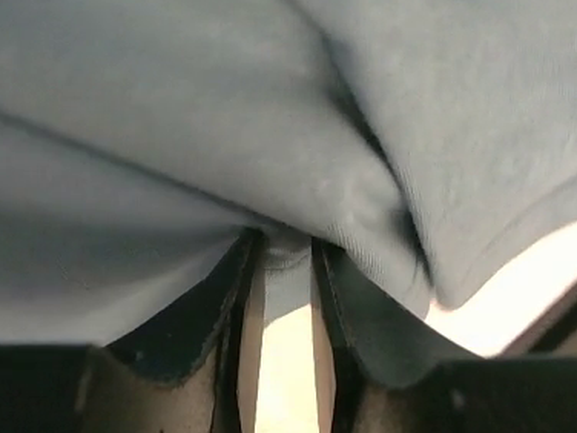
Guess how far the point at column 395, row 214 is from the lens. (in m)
That's 0.164 meters.
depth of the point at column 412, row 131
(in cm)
I'd estimate 14.4 centimeters.
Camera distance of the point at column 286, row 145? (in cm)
Roughly 13.1 centimeters from the viewpoint.
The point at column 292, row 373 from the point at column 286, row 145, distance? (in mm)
Estimated: 102 millimeters.
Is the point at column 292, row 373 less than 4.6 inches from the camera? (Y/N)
N
